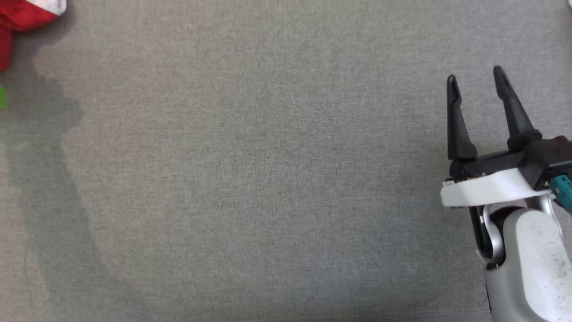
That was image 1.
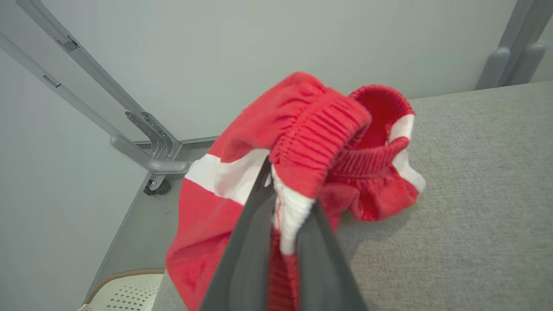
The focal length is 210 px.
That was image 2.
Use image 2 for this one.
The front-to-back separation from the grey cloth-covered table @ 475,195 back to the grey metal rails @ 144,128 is 582 millimeters.
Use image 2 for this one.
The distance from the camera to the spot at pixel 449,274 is 128 millimeters.
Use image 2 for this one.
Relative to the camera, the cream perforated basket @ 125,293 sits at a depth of 481 millimeters.
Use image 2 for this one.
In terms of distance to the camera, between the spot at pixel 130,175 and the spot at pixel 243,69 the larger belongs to the spot at pixel 130,175.
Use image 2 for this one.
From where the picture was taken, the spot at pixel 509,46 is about 400 millimeters away.
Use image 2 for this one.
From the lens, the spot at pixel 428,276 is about 131 millimeters away.
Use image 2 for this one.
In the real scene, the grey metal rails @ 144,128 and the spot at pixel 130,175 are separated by 170 millimeters, point to point.
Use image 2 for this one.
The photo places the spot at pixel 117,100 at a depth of 640 millimeters.
